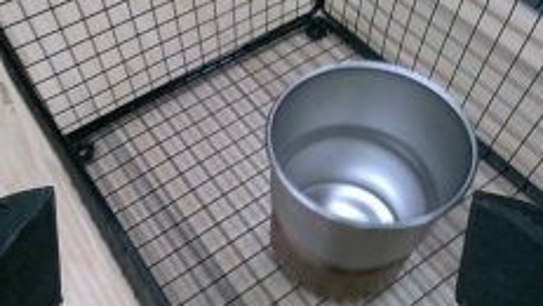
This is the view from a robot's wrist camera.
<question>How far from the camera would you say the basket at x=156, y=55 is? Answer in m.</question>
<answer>0.357 metres</answer>
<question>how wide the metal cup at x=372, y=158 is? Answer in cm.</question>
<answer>10.5 centimetres</answer>
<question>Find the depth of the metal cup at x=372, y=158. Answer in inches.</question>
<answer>9.8 inches</answer>
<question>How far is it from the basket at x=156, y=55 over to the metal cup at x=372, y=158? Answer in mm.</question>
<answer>176 millimetres</answer>
